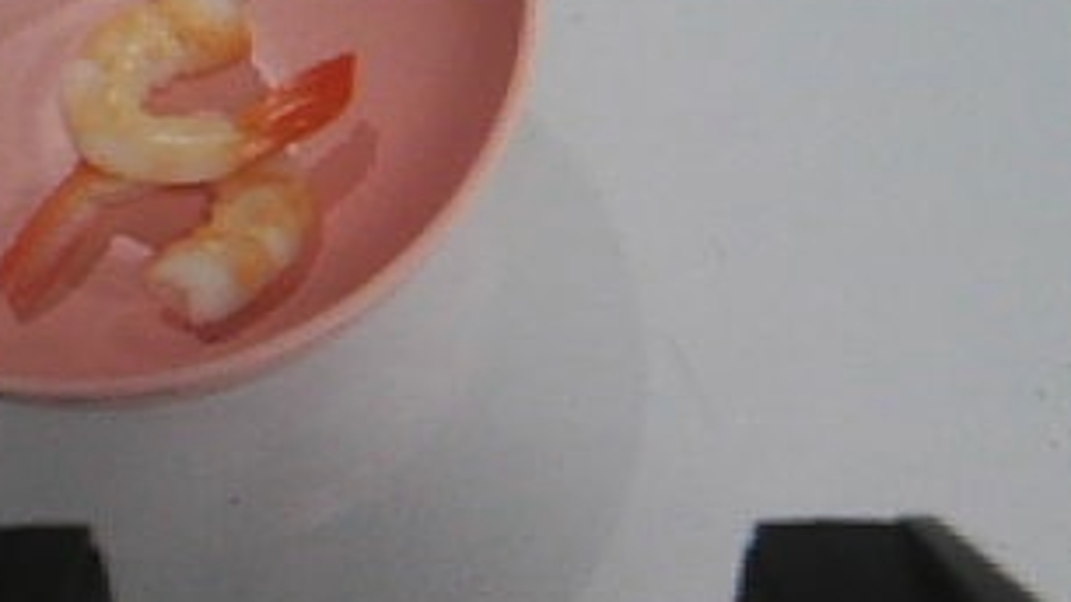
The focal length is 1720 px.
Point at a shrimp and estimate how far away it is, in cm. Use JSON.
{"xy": [211, 271], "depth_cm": 28.8}
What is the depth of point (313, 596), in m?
0.290
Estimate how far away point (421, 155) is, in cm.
28.6
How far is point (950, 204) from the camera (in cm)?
31.8
